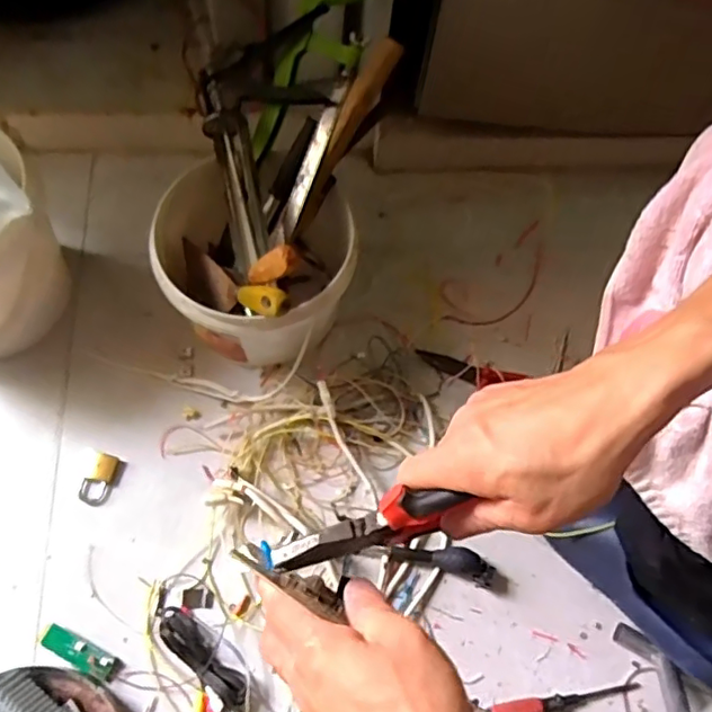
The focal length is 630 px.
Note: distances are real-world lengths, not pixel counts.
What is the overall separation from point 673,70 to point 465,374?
0.463 metres

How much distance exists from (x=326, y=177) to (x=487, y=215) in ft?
1.026

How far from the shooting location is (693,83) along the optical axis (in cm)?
81.9

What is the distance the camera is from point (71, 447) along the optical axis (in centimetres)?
74.3

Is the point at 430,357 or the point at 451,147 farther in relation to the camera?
the point at 451,147

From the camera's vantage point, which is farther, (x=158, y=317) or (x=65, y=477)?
(x=158, y=317)

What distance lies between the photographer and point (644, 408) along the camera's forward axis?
29.9 cm

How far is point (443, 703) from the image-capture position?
10.92 inches

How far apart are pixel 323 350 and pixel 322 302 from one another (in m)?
0.136

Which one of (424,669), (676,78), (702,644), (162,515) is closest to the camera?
(424,669)

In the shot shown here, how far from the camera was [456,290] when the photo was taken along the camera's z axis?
0.878 meters

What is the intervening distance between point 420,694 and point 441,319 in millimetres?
619

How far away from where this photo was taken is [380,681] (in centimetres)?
28.4

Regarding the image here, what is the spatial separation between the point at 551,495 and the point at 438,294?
0.590 meters

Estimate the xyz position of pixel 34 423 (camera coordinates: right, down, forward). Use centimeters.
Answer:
(-38.2, 8.0, 75.0)

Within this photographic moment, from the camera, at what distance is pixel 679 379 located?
0.298m

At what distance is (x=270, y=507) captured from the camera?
27.01 inches

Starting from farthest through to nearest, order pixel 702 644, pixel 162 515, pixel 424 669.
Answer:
pixel 162 515
pixel 702 644
pixel 424 669

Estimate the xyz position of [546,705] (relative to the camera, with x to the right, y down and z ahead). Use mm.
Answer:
(200, 366, 658)

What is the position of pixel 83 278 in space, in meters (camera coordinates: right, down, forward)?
(-0.358, -0.102, 0.833)

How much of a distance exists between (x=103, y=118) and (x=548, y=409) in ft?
2.521

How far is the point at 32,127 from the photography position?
0.861 m

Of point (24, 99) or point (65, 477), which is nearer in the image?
point (65, 477)
